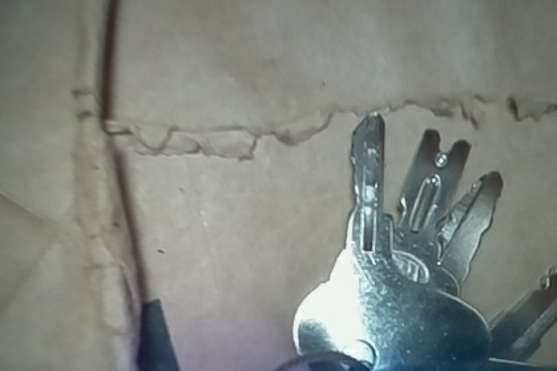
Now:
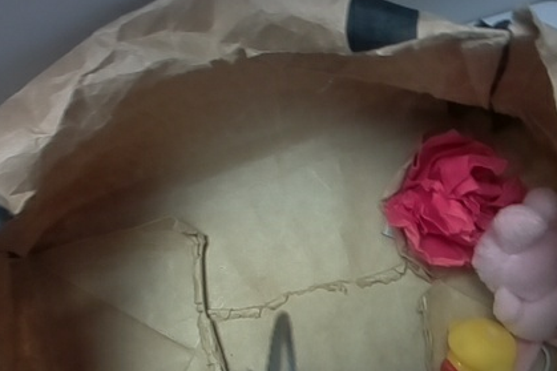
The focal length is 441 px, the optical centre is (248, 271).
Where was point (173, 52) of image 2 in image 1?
out of view
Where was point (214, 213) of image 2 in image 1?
out of view
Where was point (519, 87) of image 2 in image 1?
out of view
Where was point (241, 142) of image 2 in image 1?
out of view
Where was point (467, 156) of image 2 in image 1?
out of view
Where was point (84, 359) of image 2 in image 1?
out of view
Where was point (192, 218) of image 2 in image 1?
out of view
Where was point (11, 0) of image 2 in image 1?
out of view
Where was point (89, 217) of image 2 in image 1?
out of view
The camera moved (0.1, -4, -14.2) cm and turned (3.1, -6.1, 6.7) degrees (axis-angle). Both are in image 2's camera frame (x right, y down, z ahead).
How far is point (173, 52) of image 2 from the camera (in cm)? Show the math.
Match in image 1: out of view, so can't triangulate
Depth by eye ≈ 14.2 cm
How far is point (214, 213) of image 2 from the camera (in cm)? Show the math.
Match in image 1: out of view, so can't triangulate
Depth by eye ≈ 22.8 cm
